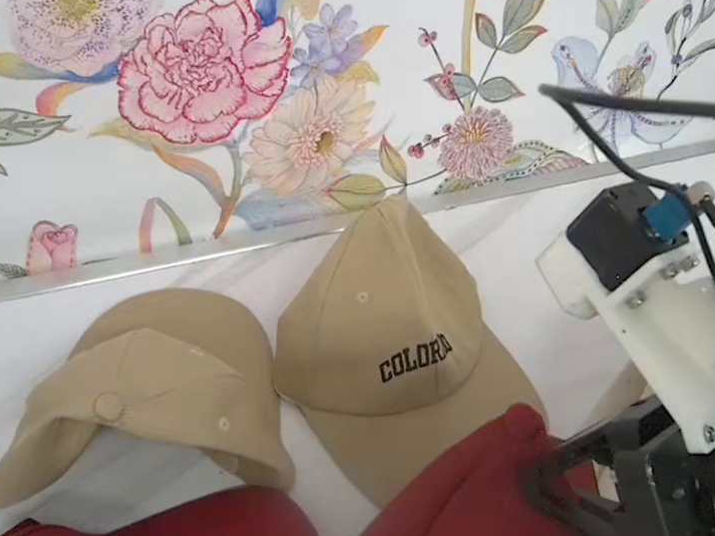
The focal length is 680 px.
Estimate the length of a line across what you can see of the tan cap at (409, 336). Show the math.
True size ≈ 17.8 cm
Endpoints: (298, 405), (477, 295)
Size in the image = √((477 − 298)² + (405 − 295)²) = 210 px
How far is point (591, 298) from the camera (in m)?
0.252
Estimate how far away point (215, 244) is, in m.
0.685
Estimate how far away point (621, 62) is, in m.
0.748
